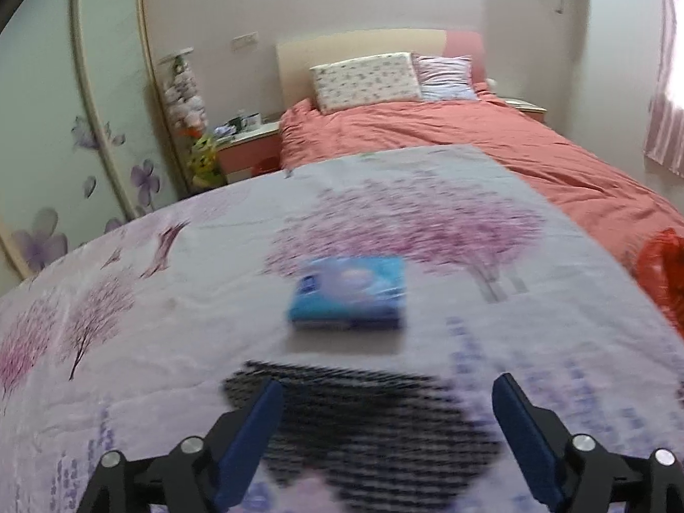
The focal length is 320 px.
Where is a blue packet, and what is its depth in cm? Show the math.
Pixel: (347, 300)
Edges: (295, 291), (404, 293)
Size in the image = sqrt((404 - 295)^2 + (293 - 291)^2) = 109 px
Physical size: about 6.8 cm
Distance from the camera = focal length * physical size / size in the image = 320 * 6.8 / 109 = 20.0 cm
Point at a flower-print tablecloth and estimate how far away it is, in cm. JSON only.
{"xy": [135, 326], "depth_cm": 20.1}
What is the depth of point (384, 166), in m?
0.369
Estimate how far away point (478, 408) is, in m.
0.154
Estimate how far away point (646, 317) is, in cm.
18.2
